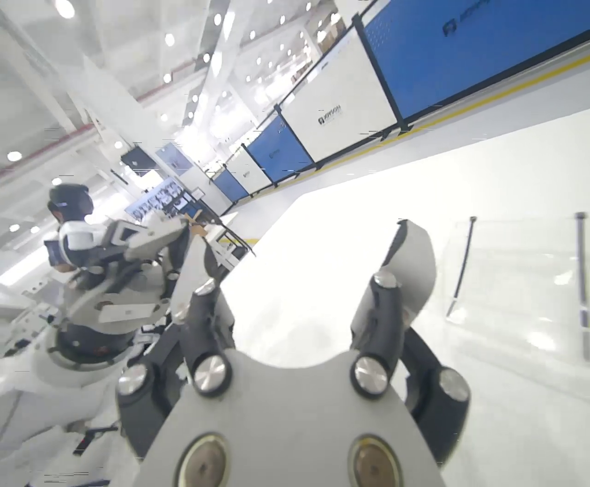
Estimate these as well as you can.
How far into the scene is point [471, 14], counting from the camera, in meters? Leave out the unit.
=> 1.483
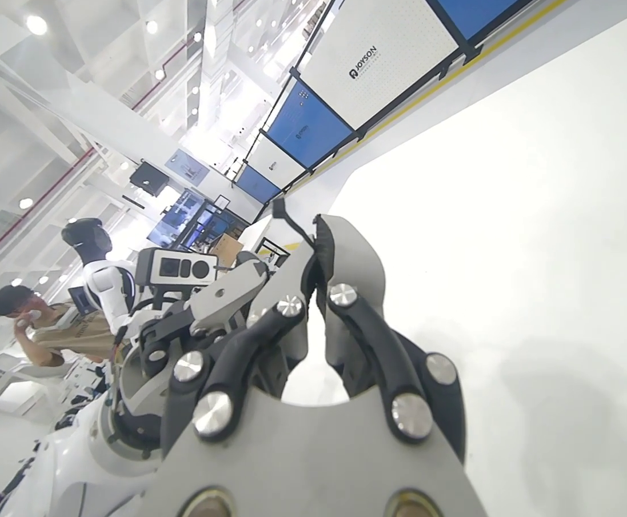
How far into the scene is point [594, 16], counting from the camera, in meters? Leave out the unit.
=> 1.050
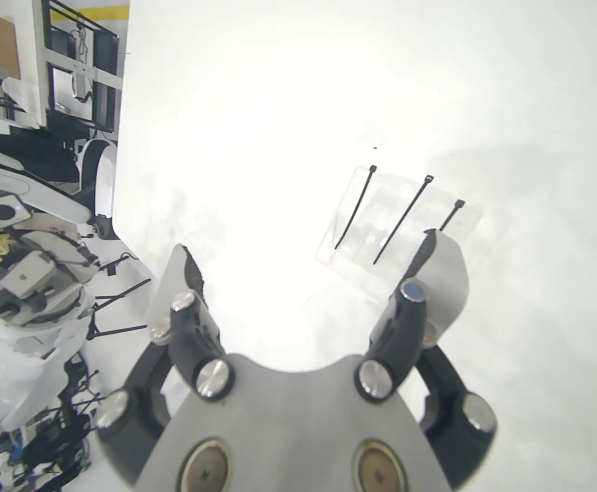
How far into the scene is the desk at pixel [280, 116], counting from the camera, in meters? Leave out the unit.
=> 0.252
